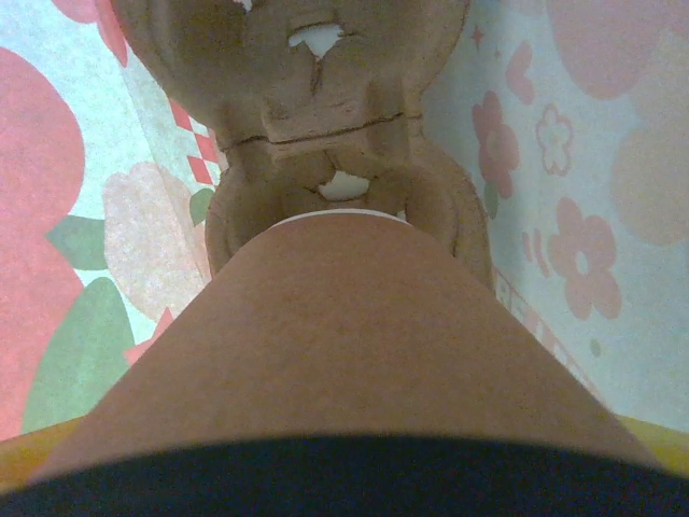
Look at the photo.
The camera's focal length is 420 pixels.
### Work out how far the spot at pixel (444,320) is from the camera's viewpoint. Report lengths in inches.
Roughly 2.6 in

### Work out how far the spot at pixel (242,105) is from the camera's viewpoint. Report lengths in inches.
Roughly 6.5 in

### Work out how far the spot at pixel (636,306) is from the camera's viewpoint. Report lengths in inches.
Roughly 8.1 in

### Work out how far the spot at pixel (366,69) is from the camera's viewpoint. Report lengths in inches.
Roughly 6.3 in

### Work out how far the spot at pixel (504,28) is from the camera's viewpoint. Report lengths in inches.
Roughly 6.4 in

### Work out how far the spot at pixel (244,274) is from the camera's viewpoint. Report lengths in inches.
Roughly 3.3 in

